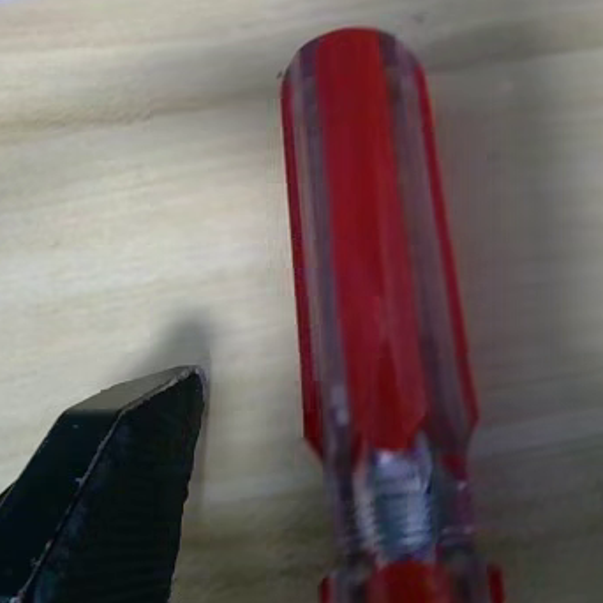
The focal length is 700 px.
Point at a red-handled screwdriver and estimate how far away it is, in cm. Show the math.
Location: (379, 341)
Opposite edges: (304, 396), (469, 380)
Span in the image = √((469 − 304)² + (396 − 380)²) = 166 px
Physical span ≈ 2.3 cm
Distance from the camera = focal length × physical span / span in the image = 700 × 2.3 / 166 = 9.7 cm
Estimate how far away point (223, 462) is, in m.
0.10
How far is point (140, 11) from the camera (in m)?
0.13
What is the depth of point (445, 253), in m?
0.10
